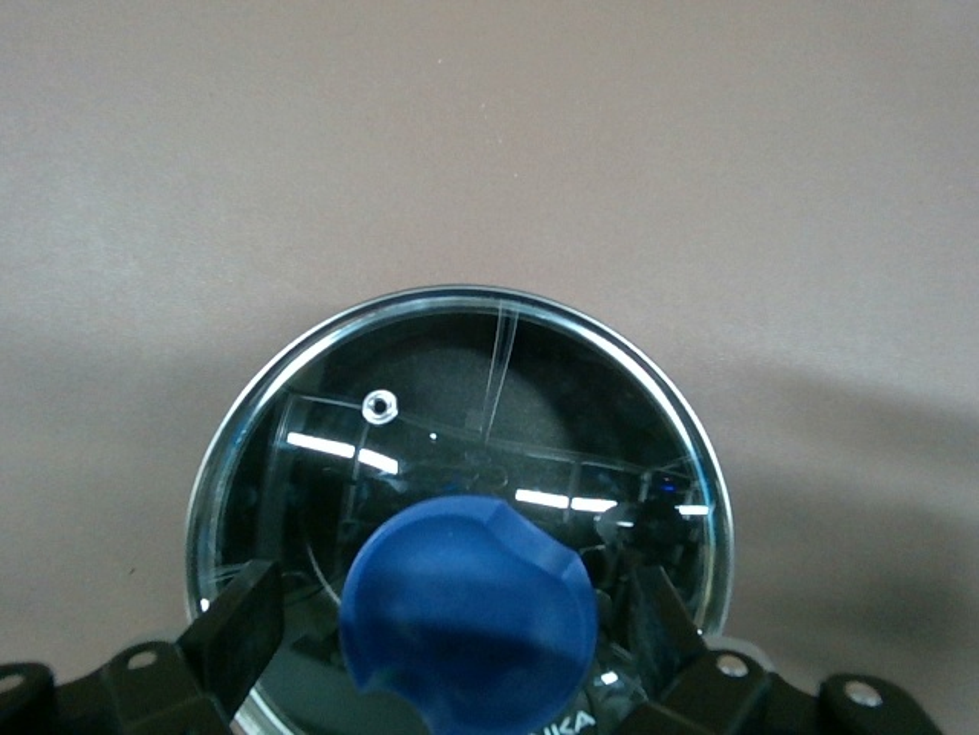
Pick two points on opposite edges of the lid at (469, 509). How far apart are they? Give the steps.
True size ~ 16.5 cm
Edges: (190, 513), (726, 507)
Size in pixels = sqrt((726 - 190)**2 + (513 - 507)**2) = 536 px
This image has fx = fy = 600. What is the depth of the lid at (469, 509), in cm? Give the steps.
Depth = focal length * true size / size in pixels = 600 * 16.5 / 536 = 18.5 cm
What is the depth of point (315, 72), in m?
0.267
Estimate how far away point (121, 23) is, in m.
0.263
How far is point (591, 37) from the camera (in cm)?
27.2
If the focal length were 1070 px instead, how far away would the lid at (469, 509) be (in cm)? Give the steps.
Depth = focal length * true size / size in pixels = 1070 * 16.5 / 536 = 32.9 cm
